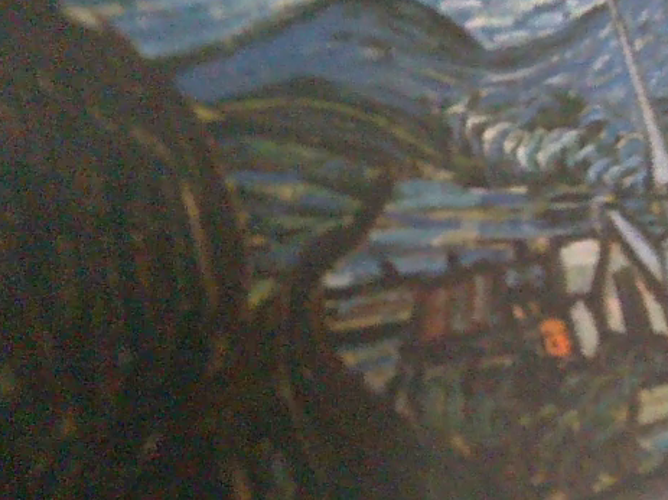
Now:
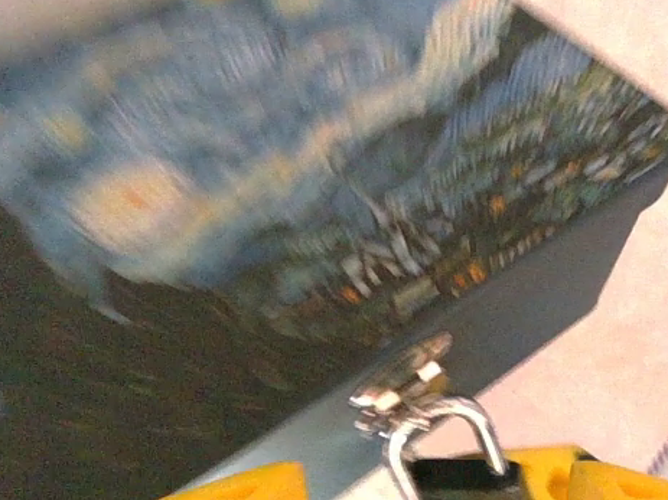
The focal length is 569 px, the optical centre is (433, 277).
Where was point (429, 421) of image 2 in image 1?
moved
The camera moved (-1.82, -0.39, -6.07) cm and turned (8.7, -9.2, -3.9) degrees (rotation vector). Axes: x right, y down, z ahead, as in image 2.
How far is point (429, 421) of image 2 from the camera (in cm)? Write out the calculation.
Match in image 1: it moved, so can't triangulate
Estimated depth ≈ 12.7 cm
